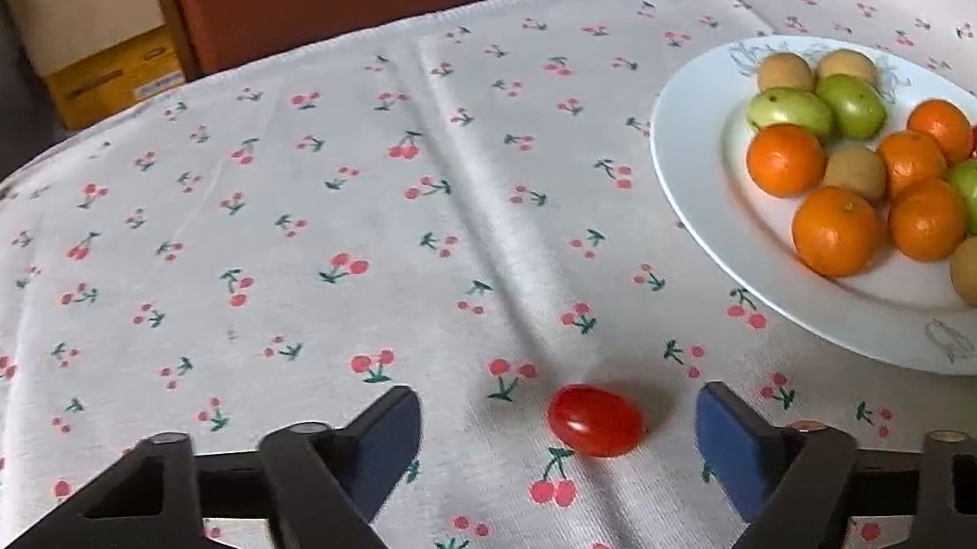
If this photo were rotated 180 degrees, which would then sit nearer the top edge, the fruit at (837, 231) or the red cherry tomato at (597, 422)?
The red cherry tomato.
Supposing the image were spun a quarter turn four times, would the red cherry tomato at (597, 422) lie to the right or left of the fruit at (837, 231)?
Left.
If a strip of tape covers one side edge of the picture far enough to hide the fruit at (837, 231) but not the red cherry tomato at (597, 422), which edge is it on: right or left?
Right.
